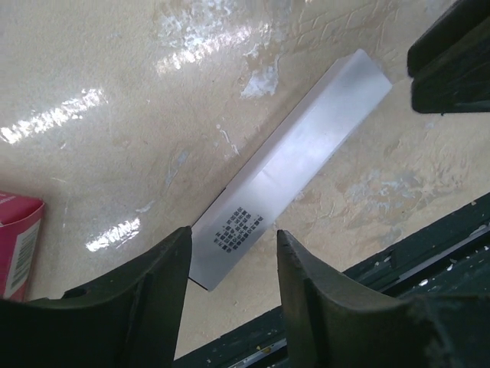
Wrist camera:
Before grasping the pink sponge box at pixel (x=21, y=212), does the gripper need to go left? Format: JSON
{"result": true}
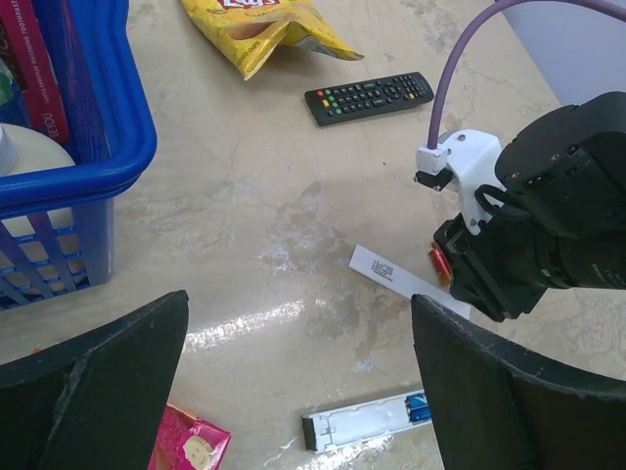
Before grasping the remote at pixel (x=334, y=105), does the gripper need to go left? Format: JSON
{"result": false}
